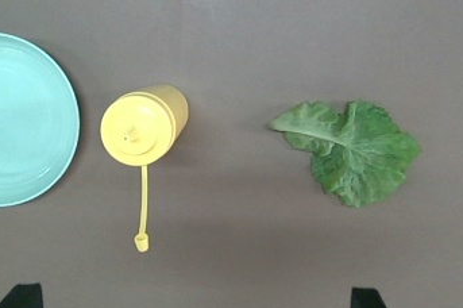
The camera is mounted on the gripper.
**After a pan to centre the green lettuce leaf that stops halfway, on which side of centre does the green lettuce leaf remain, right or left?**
right

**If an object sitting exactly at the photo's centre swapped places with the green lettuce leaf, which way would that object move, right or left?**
right

